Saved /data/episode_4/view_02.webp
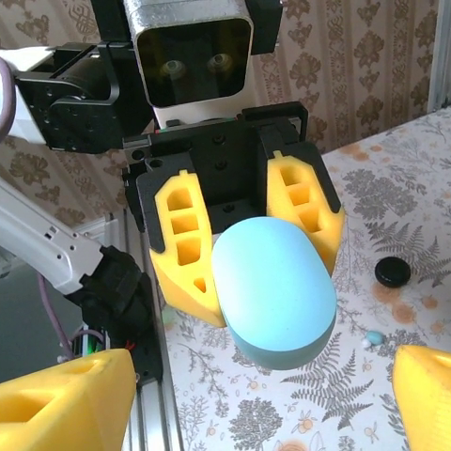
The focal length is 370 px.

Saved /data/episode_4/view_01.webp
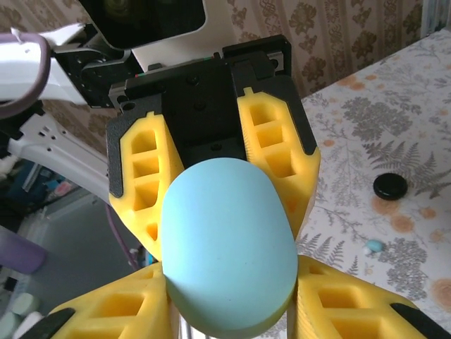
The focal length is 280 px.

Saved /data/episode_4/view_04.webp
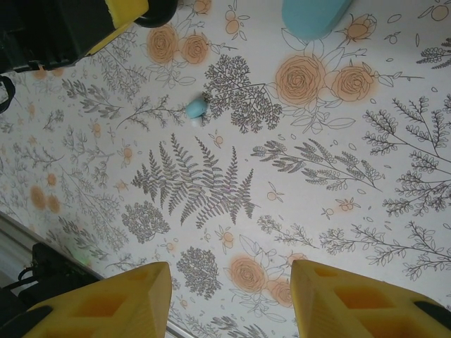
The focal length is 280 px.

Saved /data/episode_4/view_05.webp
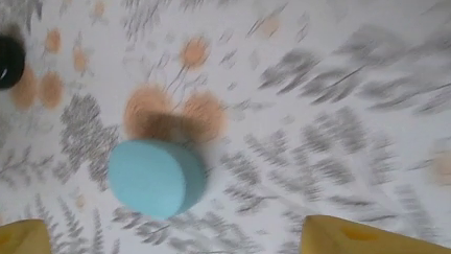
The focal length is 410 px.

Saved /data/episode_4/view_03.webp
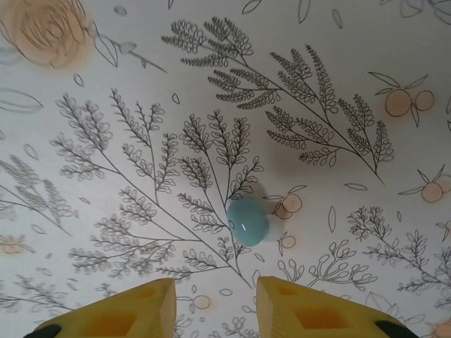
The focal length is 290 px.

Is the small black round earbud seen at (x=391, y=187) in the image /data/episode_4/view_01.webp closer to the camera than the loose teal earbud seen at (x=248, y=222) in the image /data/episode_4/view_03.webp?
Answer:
no
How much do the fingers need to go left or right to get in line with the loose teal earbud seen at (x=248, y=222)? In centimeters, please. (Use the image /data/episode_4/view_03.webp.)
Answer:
right: 1.4 cm
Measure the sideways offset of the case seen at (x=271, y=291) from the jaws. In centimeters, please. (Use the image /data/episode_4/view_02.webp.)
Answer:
right: 0.3 cm
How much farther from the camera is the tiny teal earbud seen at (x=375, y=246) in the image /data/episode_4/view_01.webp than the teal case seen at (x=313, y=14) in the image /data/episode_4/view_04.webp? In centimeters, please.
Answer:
20.5 cm
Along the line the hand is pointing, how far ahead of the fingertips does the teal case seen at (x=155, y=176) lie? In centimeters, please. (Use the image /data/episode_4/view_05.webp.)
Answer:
11.3 cm
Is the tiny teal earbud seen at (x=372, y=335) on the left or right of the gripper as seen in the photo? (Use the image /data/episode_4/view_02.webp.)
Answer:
right
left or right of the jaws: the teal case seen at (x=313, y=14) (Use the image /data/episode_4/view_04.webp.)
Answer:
right
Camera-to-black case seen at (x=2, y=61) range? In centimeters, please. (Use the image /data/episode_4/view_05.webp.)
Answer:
34.2 cm
